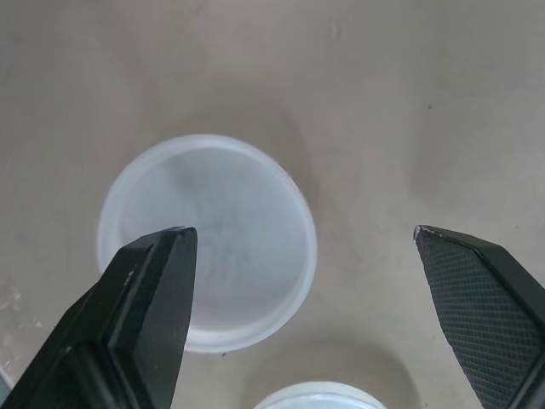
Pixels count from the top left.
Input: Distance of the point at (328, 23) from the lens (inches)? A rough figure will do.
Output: Approx. 4 inches
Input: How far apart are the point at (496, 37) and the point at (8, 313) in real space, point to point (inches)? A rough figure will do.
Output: Approx. 7 inches
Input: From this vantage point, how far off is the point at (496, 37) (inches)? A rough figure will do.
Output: Approx. 4 inches
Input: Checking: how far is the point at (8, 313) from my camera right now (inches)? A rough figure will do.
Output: Approx. 4 inches
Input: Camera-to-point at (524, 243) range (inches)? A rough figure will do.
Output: Approx. 4 inches
